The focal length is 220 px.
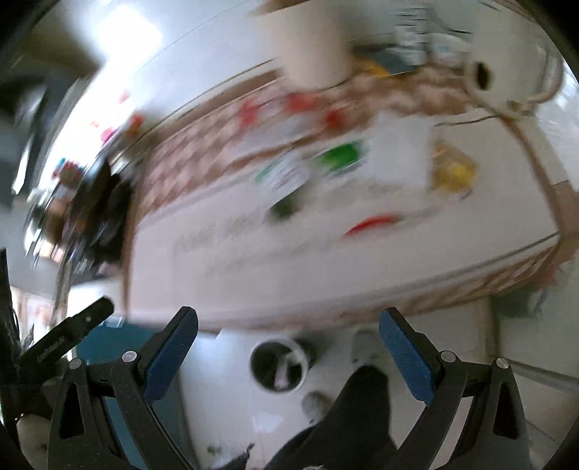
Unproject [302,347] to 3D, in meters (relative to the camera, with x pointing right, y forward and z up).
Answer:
(0.062, 0.894, -0.444)

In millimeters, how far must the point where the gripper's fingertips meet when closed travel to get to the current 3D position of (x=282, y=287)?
153

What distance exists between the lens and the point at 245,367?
3.430ft

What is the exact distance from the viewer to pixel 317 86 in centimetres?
36.4

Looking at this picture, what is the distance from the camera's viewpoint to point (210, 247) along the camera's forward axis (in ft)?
1.127

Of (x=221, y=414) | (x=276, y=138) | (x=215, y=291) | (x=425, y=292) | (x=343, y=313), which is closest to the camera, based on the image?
(x=425, y=292)

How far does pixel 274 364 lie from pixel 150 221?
76.9 centimetres

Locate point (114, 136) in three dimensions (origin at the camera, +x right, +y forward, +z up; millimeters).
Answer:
(-592, 519, 371)

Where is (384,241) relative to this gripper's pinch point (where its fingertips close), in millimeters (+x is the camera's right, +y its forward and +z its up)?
(114, 121, 41)

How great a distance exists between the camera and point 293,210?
307mm

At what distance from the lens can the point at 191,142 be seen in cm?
47.4

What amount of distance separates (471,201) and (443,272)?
10.7cm

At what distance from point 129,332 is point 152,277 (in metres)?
0.929

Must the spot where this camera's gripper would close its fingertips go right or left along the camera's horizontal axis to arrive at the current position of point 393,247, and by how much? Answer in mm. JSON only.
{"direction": "right", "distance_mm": 124}

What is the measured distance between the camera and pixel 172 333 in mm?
83

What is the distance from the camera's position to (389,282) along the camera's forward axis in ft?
0.770

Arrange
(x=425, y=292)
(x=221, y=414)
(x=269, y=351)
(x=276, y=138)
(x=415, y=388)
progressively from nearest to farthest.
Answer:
(x=415, y=388) → (x=425, y=292) → (x=276, y=138) → (x=269, y=351) → (x=221, y=414)

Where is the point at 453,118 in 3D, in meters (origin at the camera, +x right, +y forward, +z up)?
(0.276, 0.251, 0.212)

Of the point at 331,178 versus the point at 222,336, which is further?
the point at 222,336

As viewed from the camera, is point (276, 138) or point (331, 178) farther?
point (276, 138)

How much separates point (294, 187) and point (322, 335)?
2.722 feet

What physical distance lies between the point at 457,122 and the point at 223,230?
0.432 metres

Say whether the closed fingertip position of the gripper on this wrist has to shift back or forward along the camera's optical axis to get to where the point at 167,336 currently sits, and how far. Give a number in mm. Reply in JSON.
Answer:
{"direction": "back", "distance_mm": 49}

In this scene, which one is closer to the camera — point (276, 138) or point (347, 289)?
point (347, 289)

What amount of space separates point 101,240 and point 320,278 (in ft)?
2.244

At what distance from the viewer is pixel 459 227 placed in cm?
21.6

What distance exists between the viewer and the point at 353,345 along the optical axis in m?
0.898
